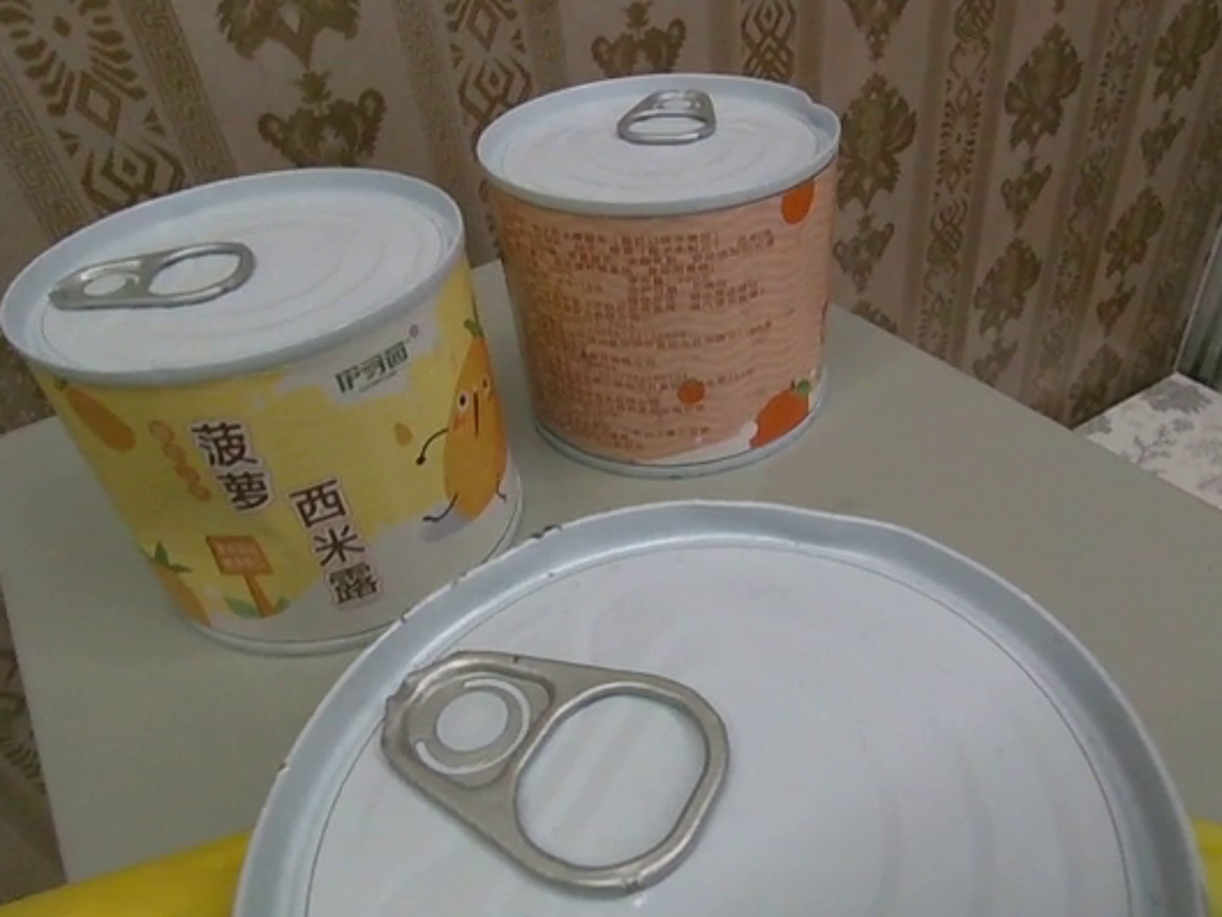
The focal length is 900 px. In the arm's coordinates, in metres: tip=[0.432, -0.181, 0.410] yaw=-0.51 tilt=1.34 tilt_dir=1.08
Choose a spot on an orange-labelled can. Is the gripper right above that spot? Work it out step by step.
Orange-labelled can: at (657, 271)
Going straight down, the gripper lands at: (715, 852)
Error right in the picture ≈ -0.009 m
Error up in the picture ≈ 0.110 m
Picture right, in the arm's axes = (cos(yaw), sin(yaw)) = (cos(-0.51), sin(-0.51)) = (0.873, -0.488)
Picture up, in the arm's axes = (-sin(yaw), cos(yaw)) = (0.488, 0.873)
Move = error right * picture right + error up * picture up = -0.009 * (0.873, -0.488) + 0.110 * (0.488, 0.873) = (0.046, 0.100) m
Target = tip + move = (0.432, -0.181) + (0.046, 0.100) = (0.478, -0.081) m
Length of the move = sqrt(0.046^2 + 0.100^2) = 0.110 m
Lined up (within 0.02 m)? 0.110 >= 0.02, so no
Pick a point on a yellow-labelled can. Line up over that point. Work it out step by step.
Yellow-labelled can: at (278, 405)
Going straight down, the gripper lands at: (715, 852)
Error right in the picture ≈ -0.063 m
Error up in the picture ≈ 0.063 m
Picture right, in the arm's axes = (cos(yaw), sin(yaw)) = (cos(-0.51), sin(-0.51)) = (0.873, -0.488)
Picture up, in the arm's axes = (-sin(yaw), cos(yaw)) = (0.488, 0.873)
Move = error right * picture right + error up * picture up = -0.063 * (0.873, -0.488) + 0.063 * (0.488, 0.873) = (-0.024, 0.086) m
Target = tip + move = (0.432, -0.181) + (-0.024, 0.086) = (0.408, -0.095) m
Length of the move = sqrt((-0.024)^2 + 0.086^2) = 0.089 m
Lined up to begin with (within 0.02 m)? 0.089 >= 0.02, so no
